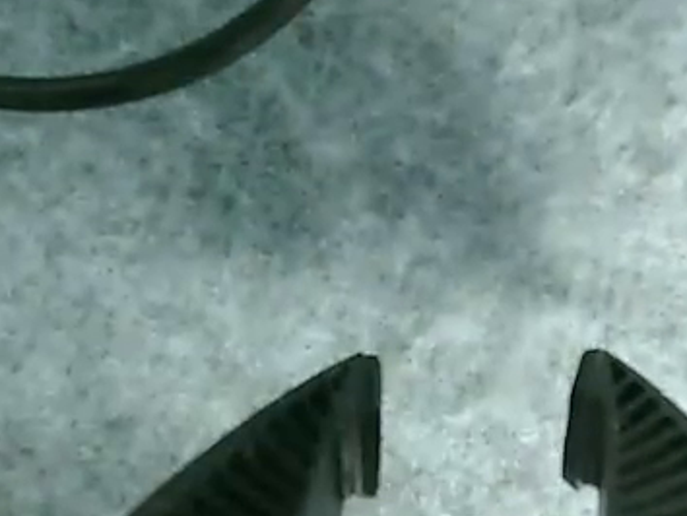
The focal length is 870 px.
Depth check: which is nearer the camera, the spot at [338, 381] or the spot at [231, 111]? spot at [338, 381]
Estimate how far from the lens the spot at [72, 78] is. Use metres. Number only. 0.140
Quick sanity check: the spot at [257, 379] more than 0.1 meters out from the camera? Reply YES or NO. YES.
